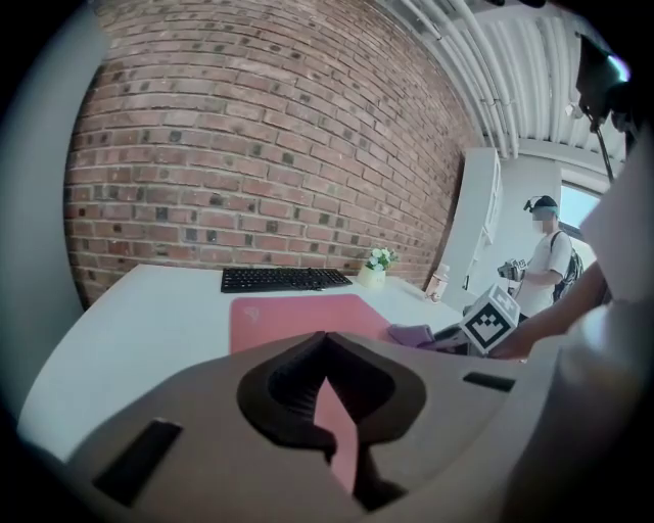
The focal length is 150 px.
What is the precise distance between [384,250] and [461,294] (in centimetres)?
95.6

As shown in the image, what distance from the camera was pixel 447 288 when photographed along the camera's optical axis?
105.7 centimetres

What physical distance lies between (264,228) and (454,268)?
4.449 feet

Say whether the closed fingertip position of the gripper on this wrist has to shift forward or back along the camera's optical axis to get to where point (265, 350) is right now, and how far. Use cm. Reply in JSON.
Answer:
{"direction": "back", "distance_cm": 3.2}

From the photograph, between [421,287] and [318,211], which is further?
[421,287]

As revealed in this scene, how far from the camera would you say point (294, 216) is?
0.53 meters

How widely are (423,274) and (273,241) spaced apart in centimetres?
122.9

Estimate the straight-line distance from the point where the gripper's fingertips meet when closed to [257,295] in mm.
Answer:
338

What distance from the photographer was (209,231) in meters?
0.41

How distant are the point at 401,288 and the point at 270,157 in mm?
772

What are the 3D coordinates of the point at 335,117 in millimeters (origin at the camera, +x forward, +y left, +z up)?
(453, -38, 526)

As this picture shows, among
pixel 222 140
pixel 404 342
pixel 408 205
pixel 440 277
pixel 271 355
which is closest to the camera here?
pixel 271 355

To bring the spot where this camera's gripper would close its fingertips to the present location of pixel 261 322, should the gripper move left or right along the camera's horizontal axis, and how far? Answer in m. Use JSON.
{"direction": "left", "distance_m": 0.145}

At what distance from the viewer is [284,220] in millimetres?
518

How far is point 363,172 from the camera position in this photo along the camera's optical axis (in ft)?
1.94

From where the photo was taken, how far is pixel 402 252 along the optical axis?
91.6cm

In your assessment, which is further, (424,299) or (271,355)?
(424,299)

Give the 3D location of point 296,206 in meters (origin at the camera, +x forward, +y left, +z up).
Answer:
(0.520, 0.100, 0.184)

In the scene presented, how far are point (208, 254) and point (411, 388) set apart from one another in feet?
1.87

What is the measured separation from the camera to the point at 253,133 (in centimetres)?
36.7

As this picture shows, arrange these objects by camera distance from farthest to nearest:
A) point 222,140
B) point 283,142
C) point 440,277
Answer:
point 440,277 → point 283,142 → point 222,140

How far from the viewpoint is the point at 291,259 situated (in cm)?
58.3

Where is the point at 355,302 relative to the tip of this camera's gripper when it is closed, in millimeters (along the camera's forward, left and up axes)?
(369, -87, -87)

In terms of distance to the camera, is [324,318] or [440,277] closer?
[324,318]

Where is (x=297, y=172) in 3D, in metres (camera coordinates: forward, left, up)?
(0.478, 0.093, 0.296)

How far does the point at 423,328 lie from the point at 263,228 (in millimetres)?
527

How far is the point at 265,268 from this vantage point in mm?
543
